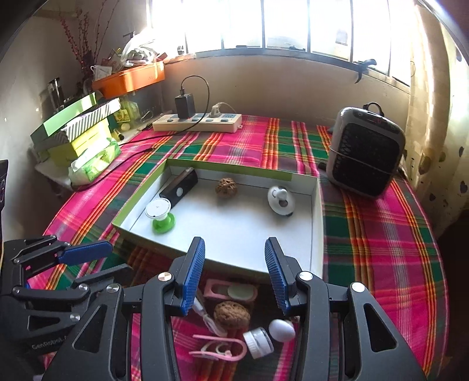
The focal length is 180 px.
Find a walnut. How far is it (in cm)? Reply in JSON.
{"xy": [226, 188], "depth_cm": 23.8}
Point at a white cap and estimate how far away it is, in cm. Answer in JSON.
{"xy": [259, 343], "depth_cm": 10.5}
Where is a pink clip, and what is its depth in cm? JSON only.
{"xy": [218, 349], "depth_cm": 11.2}
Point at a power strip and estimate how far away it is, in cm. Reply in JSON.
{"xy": [215, 126], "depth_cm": 41.3}
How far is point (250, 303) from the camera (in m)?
0.14
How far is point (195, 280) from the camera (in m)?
0.09
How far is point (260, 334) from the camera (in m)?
0.11
